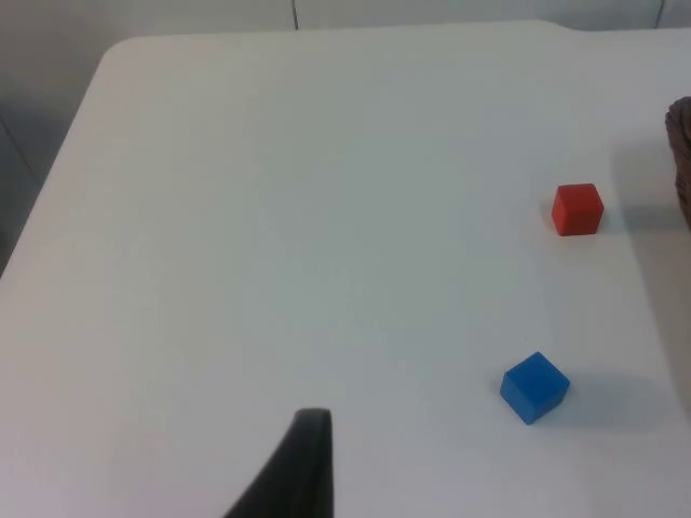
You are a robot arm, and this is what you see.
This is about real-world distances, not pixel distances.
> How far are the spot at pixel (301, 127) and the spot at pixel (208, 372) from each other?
0.275 m
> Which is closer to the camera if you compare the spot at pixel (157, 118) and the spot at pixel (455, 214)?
the spot at pixel (455, 214)
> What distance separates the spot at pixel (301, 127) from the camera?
0.636 m
